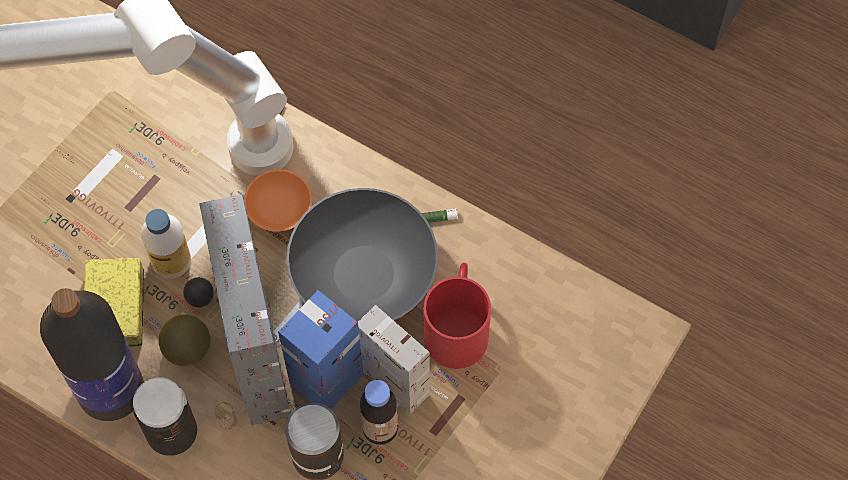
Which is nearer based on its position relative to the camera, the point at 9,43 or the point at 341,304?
the point at 9,43

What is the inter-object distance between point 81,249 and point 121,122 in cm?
19.5

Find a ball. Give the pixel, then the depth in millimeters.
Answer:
[198, 292], 2283 millimeters

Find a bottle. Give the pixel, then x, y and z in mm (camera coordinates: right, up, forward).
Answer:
(165, 244), at (-331, -6, 2242)

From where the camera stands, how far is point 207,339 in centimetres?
224.9

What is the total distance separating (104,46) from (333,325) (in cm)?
42.4

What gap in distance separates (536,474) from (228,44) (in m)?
1.503

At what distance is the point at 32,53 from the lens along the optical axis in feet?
6.573

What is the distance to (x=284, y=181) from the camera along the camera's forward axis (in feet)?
7.796

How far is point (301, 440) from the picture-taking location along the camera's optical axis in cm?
211.5

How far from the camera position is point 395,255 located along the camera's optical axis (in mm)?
2338

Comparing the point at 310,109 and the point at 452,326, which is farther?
the point at 310,109

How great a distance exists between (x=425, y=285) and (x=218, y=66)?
1.327 feet

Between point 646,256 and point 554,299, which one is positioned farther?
point 646,256

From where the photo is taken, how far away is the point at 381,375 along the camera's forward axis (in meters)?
2.218

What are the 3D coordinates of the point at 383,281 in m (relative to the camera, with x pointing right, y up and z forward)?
(-0.054, -0.055, 2.325)

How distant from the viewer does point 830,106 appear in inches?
133.66

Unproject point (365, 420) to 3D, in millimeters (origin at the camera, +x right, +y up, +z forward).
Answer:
(-72, -223, 2168)

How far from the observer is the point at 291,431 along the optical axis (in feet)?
6.954
